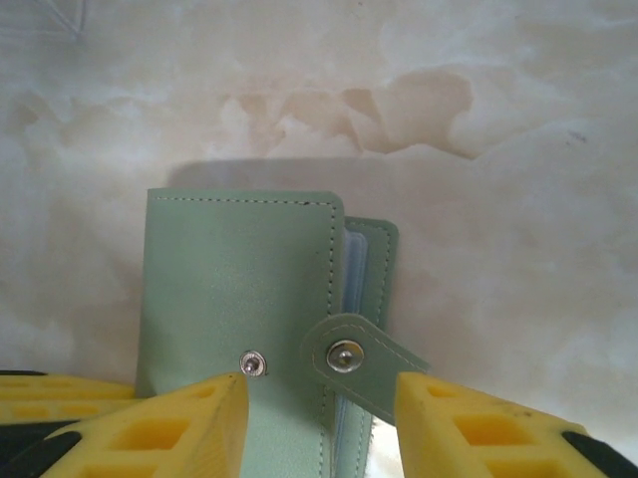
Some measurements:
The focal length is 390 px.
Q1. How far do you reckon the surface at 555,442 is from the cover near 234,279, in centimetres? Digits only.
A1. 8.6

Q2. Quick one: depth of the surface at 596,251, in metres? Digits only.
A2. 0.114

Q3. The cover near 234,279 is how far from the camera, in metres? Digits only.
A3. 0.116

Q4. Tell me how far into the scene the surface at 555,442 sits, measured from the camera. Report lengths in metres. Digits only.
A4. 0.060

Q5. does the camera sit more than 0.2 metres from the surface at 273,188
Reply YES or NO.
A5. NO.

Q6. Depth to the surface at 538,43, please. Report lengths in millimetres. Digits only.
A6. 116

